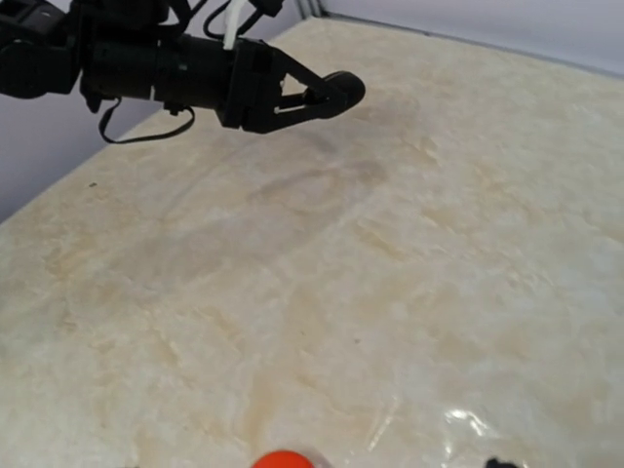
Query: Range to the spot at (74, 275) in m? Digits only.
Result: 0.521
Query: Tell me how far it is between the spot at (257, 99) and the spot at (400, 379). (in m) Digits only.
Result: 0.228
Query: Report the depth value at the spot at (571, 117). (in m) Digits only.
Result: 0.452
Query: Please verify whether the lens is less than 0.2 m from the spot at (240, 229). Return a boolean.
Result: false
Query: Estimate depth: the spot at (404, 304). (in m) Digits only.
Result: 0.364
